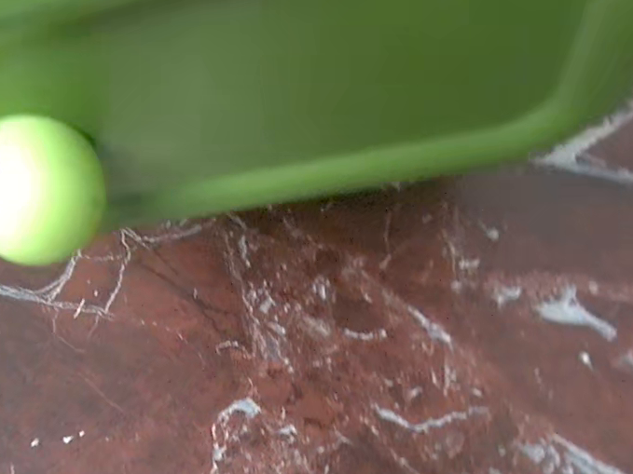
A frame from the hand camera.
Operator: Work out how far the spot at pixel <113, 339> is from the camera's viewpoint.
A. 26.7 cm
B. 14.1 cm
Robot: A
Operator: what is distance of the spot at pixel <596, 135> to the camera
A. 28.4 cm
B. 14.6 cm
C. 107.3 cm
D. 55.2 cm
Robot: A
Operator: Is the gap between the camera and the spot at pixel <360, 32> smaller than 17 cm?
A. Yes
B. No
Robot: A
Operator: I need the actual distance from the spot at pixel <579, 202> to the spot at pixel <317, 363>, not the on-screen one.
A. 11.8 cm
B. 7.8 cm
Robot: A
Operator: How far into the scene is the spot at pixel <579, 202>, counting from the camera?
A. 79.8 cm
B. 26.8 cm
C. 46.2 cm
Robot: B
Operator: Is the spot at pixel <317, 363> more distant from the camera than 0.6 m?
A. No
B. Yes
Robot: A
